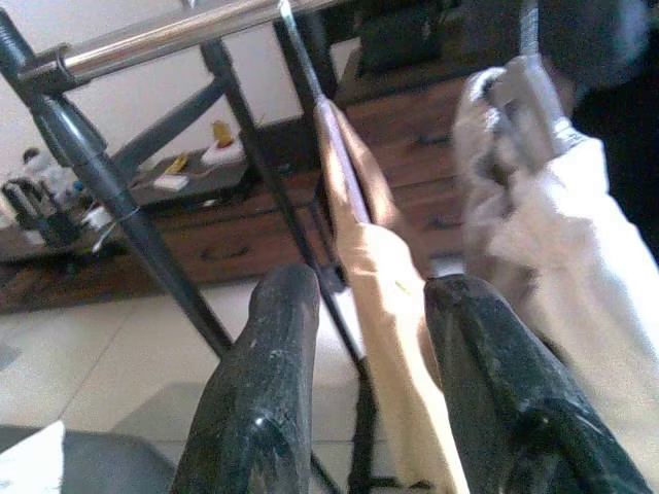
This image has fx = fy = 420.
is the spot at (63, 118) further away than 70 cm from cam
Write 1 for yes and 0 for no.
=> 0
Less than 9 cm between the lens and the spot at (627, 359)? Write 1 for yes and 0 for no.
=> 0
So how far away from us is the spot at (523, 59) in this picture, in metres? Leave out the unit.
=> 0.240
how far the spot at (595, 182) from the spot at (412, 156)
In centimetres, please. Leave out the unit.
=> 68.3
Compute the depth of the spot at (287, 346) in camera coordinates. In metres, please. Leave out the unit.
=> 0.068
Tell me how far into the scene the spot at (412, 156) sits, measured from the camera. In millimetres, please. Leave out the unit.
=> 860
